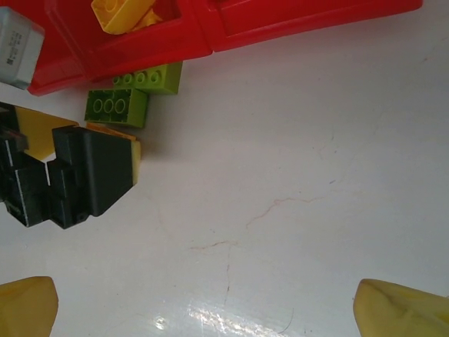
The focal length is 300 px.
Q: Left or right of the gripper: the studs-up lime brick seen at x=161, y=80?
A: Left, that's it.
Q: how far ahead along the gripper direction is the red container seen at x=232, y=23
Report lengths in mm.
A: The red container seen at x=232, y=23: 148 mm.
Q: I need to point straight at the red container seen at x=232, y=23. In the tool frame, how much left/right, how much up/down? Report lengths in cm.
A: It's 1.7 cm to the right and 7.8 cm up.
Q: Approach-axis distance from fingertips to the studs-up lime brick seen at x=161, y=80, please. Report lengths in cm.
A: Close to 19.1 cm.
